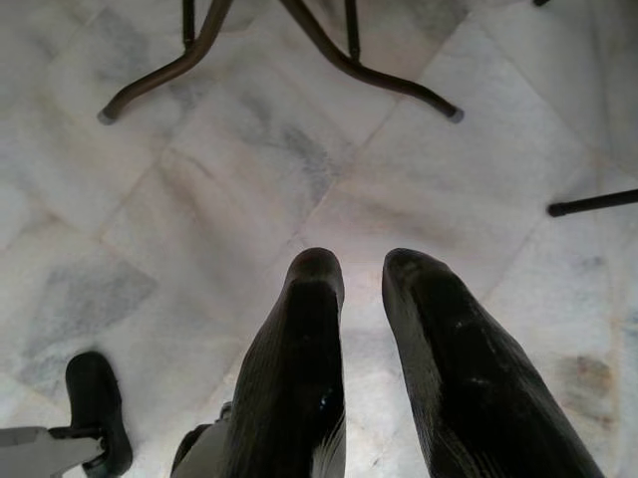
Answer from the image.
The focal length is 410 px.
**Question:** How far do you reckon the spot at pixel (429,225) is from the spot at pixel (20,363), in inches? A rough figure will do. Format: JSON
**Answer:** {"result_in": 27}

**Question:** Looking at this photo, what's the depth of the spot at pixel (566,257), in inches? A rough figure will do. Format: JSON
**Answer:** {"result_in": 27}

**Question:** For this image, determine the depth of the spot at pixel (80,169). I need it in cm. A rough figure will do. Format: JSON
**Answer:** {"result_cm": 69}

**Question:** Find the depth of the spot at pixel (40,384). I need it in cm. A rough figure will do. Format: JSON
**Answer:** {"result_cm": 63}

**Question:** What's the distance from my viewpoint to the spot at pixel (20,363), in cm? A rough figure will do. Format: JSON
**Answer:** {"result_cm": 64}

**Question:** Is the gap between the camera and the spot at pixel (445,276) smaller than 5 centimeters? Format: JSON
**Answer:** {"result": false}

